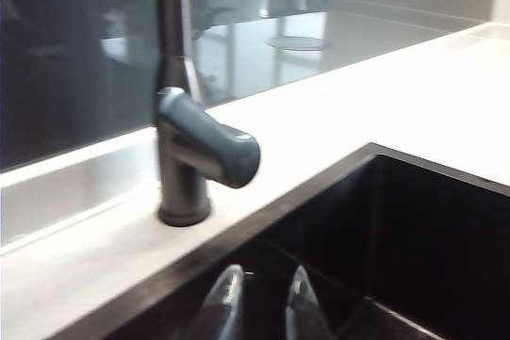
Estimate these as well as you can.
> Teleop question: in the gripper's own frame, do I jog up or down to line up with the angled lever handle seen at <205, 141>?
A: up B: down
B
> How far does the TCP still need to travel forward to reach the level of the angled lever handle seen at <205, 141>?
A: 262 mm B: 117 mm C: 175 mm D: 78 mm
C
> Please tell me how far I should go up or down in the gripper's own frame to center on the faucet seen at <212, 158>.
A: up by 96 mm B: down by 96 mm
B
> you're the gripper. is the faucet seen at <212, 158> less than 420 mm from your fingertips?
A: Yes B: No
A
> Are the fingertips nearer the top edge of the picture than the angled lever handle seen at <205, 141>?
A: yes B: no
B
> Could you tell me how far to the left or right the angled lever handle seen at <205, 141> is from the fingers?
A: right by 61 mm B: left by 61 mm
B
